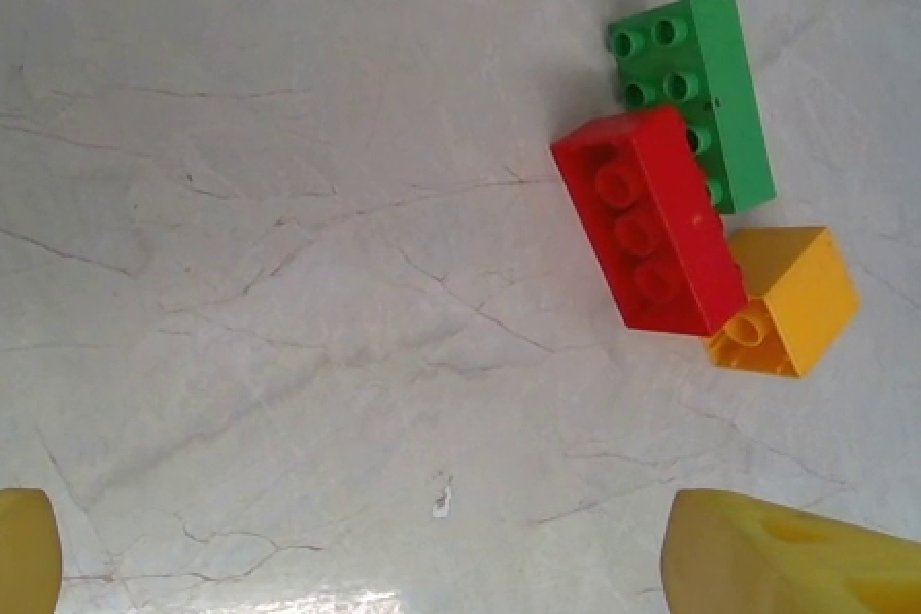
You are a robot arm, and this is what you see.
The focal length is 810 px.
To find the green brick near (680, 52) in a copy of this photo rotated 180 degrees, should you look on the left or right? Left
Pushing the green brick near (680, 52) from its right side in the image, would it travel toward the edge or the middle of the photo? The middle
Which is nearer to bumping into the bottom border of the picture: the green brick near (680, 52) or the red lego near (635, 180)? The red lego
